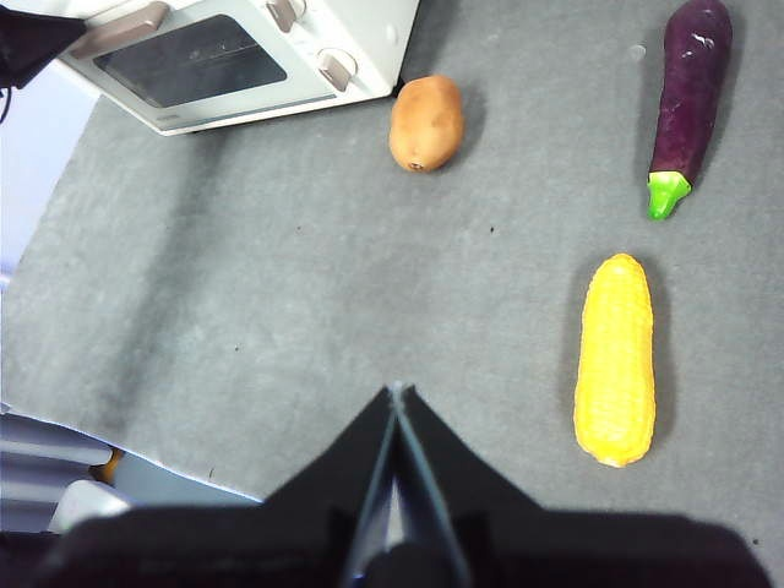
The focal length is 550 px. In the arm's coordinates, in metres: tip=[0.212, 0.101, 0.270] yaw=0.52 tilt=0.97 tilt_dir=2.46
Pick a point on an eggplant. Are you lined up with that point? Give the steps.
Eggplant: pixel (698, 36)
Spot straight below the gripper: (597, 521)
Error right in the image ≈ 0.126 m
Error up in the image ≈ 0.292 m
Image right, in the arm's axes = (cos(yaw), sin(yaw)) = (cos(0.52), sin(0.52)) = (0.868, 0.497)
Image up, in the arm's axes = (-sin(yaw), cos(yaw)) = (-0.497, 0.868)
Move = error right · image right + error up · image up = 0.126 · (0.868, 0.497) + 0.292 · (-0.497, 0.868) = (-0.036, 0.316) m
Target = tip + move = (0.212, 0.101) + (-0.036, 0.316) = (0.176, 0.417) m
Distance to move = √((-0.036)² + 0.316²) = 0.318 m
Lined up (within 0.02 m)? 0.318 ≥ 0.02, so no
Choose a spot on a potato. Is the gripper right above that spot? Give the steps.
Potato: pixel (425, 131)
Spot straight below the gripper: (597, 521)
Error right in the image ≈ -0.077 m
Error up in the image ≈ 0.296 m
Image right, in the arm's axes = (cos(yaw), sin(yaw)) = (cos(0.52), sin(0.52)) = (0.868, 0.497)
Image up, in the arm's axes = (-sin(yaw), cos(yaw)) = (-0.497, 0.868)
Move = error right · image right + error up · image up = -0.077 · (0.868, 0.497) + 0.296 · (-0.497, 0.868) = (-0.214, 0.219) m
Target = tip + move = (0.212, 0.101) + (-0.214, 0.219) = (-0.002, 0.320) m
Distance to move = √((-0.214)² + 0.219²) = 0.306 m
Lined up (within 0.02 m)? 0.306 ≥ 0.02, so no
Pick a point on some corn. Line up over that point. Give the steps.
Corn: pixel (614, 395)
Spot straight below the gripper: (597, 521)
Error right in the image ≈ 0.027 m
Error up in the image ≈ 0.062 m
Image right, in the arm's axes = (cos(yaw), sin(yaw)) = (cos(0.52), sin(0.52)) = (0.868, 0.497)
Image up, in the arm's axes = (-sin(yaw), cos(yaw)) = (-0.497, 0.868)
Move = error right · image right + error up · image up = 0.027 · (0.868, 0.497) + 0.062 · (-0.497, 0.868) = (-0.007, 0.067) m
Target = tip + move = (0.212, 0.101) + (-0.007, 0.067) = (0.205, 0.168) m
Distance to move = √((-0.007)² + 0.067²) = 0.067 m
Already lined up (within 0.02 m)? 0.067 ≥ 0.02, so no
